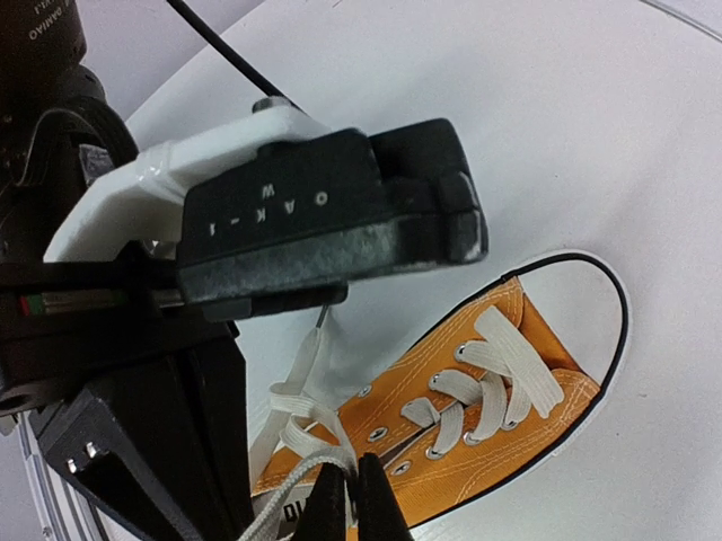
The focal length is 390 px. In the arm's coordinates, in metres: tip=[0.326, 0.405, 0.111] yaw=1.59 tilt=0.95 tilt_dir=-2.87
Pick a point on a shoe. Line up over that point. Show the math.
Shoe: at (510, 377)
Spot straight below the gripper: (361, 465)
Error right in the image ≈ 0.044 m
Error up in the image ≈ 0.028 m
Image right, in the arm's axes = (cos(yaw), sin(yaw)) = (cos(1.59), sin(1.59)) = (-0.019, 1.000)
Image up, in the arm's axes = (-sin(yaw), cos(yaw)) = (-1.000, -0.019)
Move = error right × image right + error up × image up = 0.044 × (-0.019, 1.000) + 0.028 × (-1.000, -0.019) = (-0.029, 0.043) m
Goal = tip + move = (0.326, 0.405) + (-0.029, 0.043) = (0.297, 0.448) m
Distance to move = √((-0.029)² + 0.043²) = 0.052 m
Already lined up (within 0.02 m)? 0.052 ≥ 0.02, so no
